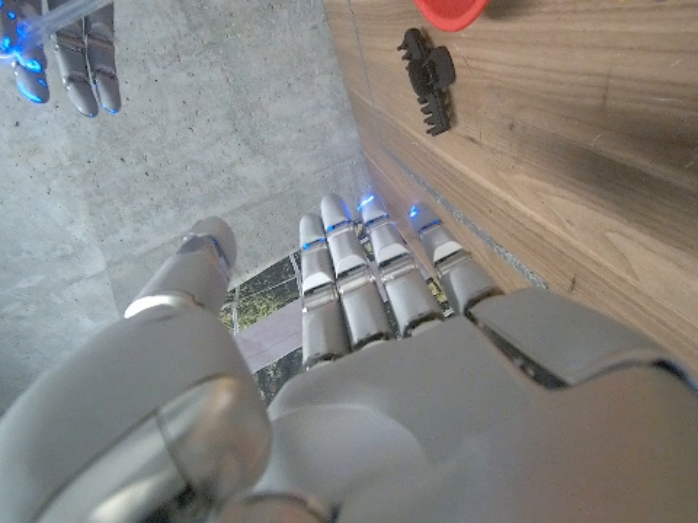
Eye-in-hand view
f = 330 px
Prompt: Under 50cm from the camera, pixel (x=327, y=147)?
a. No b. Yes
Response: a.

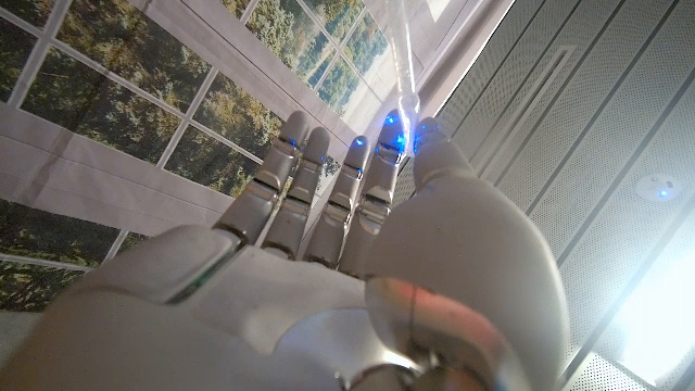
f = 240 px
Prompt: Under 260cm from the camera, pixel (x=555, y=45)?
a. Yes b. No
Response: a.

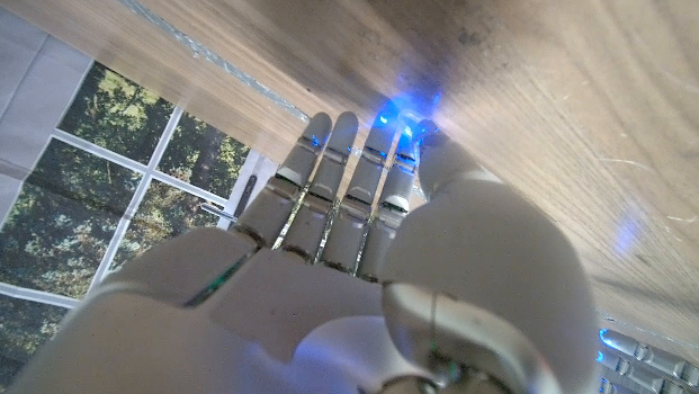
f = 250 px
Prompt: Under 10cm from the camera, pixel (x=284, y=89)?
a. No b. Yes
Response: a.

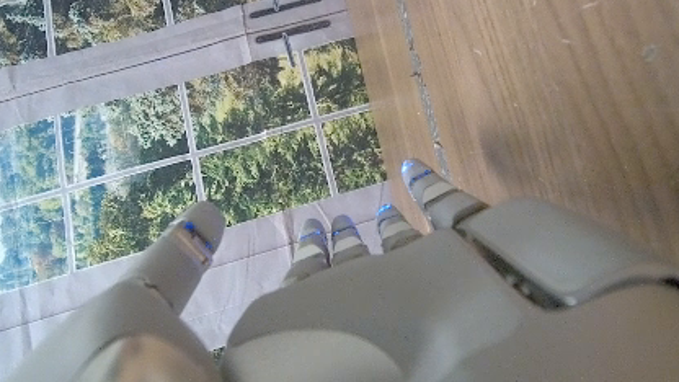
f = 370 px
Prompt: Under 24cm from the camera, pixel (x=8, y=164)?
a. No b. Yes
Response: a.

